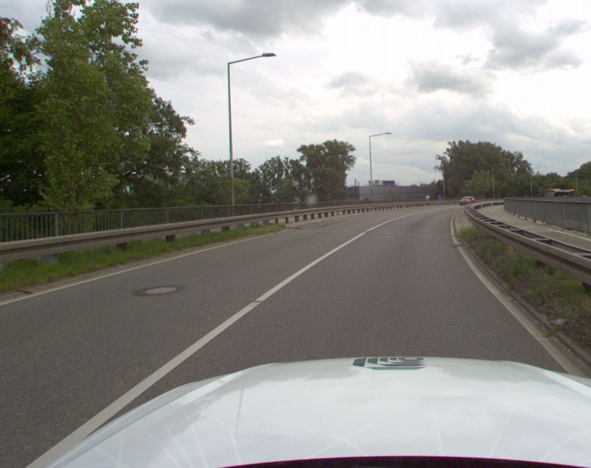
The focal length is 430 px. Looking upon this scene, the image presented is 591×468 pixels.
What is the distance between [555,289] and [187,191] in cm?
2137

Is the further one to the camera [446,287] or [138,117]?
[138,117]

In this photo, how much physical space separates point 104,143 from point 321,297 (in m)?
10.5

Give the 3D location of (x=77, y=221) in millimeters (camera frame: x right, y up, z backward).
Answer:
(-6453, 468, -15003)

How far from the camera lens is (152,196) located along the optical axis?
78.6 feet

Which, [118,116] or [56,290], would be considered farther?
[118,116]

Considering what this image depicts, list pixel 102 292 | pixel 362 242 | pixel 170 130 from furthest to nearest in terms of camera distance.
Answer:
pixel 170 130
pixel 362 242
pixel 102 292

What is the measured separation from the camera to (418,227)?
19.2 meters

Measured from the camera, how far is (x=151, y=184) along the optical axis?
2369cm

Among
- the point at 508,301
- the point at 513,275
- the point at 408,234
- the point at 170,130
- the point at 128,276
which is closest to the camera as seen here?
the point at 508,301

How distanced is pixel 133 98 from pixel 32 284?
8.70m

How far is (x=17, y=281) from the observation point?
8149 mm

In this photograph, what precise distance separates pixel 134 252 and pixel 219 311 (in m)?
5.56

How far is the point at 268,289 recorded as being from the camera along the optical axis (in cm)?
759

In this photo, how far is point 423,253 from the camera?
11.0 m

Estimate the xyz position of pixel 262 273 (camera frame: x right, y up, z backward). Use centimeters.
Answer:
(-56, -76, -911)

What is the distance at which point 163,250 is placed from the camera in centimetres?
1188

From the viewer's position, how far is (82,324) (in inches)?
241

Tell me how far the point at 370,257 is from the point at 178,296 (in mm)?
4922

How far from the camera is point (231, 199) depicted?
25.8m

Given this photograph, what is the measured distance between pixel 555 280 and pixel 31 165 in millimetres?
17236

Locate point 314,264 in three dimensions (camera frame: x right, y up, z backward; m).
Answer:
(0.53, -0.66, -9.97)

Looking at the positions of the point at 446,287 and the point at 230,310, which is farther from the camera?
the point at 446,287
